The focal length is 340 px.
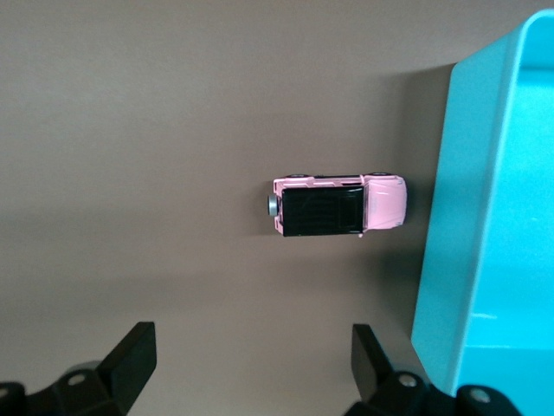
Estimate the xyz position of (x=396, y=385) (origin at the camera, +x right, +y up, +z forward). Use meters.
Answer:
(0.036, -0.054, 0.102)

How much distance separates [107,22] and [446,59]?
31.1 centimetres

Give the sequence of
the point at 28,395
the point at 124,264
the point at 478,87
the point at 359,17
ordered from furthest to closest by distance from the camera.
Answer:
the point at 124,264 → the point at 359,17 → the point at 478,87 → the point at 28,395

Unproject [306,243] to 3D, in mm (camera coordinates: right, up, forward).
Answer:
(29, -35, 347)

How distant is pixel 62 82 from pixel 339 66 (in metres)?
0.256

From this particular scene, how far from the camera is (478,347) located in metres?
0.376

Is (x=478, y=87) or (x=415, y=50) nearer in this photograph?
(x=478, y=87)

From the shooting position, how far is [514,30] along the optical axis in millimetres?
194

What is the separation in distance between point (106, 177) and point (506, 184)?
0.399m

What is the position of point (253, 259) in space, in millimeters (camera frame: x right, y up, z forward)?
(-27, -52, 349)

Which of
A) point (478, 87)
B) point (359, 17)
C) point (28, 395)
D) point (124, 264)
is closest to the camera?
point (28, 395)

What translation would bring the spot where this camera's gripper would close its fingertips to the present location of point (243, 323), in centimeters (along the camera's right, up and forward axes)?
(-2.8, -6.5, 20.1)

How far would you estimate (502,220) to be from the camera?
13.58 inches

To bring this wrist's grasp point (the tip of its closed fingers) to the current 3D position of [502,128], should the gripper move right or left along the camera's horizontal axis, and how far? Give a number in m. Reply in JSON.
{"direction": "right", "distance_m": 0.138}

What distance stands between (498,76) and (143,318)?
1.243 feet

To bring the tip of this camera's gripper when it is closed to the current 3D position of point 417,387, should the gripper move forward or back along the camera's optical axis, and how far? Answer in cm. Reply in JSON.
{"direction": "back", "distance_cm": 6.4}

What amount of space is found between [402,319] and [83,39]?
1.383 ft

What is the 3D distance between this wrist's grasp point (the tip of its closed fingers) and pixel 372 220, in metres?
0.180

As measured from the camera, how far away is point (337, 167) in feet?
1.088

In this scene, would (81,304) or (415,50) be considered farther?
(81,304)

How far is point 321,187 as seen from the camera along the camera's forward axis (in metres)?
0.291

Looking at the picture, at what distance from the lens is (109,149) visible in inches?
12.60

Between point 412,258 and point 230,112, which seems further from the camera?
point 412,258

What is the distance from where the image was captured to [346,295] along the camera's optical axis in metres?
0.361

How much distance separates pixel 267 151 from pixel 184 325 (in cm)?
20.8

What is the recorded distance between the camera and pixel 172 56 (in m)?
0.304

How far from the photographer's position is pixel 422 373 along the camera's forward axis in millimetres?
386
